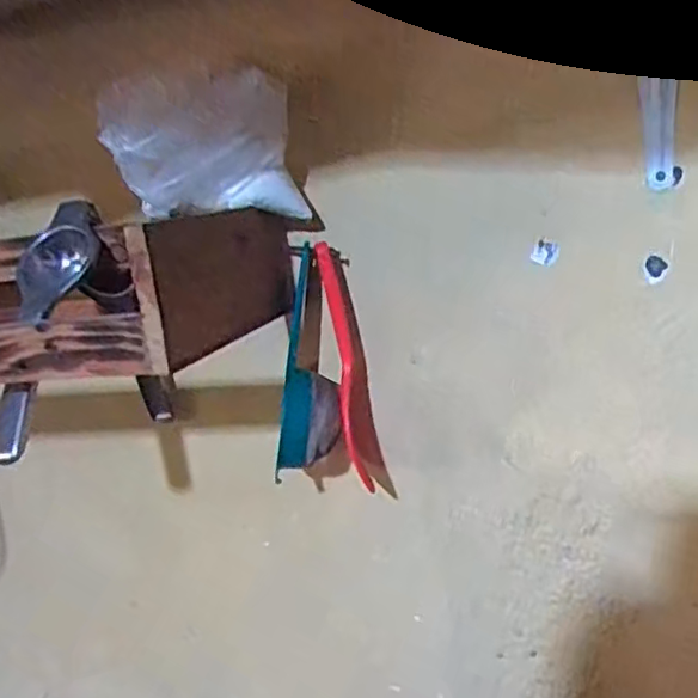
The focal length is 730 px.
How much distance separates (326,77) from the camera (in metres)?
0.55

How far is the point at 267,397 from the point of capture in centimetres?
65.4

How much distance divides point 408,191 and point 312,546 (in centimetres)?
34.8

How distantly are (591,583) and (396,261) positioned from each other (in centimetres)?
31.5

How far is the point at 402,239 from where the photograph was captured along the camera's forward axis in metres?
0.58

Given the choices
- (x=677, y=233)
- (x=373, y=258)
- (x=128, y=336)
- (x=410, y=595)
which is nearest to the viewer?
(x=128, y=336)

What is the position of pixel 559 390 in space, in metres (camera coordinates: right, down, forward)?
(0.166, 0.032, 0.572)

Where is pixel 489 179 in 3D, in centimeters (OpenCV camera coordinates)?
(10.7, -12.8, 55.3)

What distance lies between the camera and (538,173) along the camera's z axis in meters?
0.54

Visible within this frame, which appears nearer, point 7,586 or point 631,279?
point 631,279

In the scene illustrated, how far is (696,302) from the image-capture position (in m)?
0.52

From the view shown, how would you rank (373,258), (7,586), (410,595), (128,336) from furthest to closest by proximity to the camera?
(7,586), (410,595), (373,258), (128,336)

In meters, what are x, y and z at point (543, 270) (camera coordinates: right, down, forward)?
(0.147, -0.059, 0.553)

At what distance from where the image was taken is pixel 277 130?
21.50 inches

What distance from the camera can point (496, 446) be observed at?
600 millimetres

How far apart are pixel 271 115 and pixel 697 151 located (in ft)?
0.99

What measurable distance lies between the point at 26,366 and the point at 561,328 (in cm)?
38.1

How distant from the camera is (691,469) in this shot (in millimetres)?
555

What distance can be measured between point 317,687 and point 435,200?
0.50 metres

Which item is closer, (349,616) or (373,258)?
(373,258)

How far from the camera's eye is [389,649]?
0.69 metres

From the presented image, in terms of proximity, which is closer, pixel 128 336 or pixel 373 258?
pixel 128 336

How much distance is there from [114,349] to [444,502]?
32.0cm
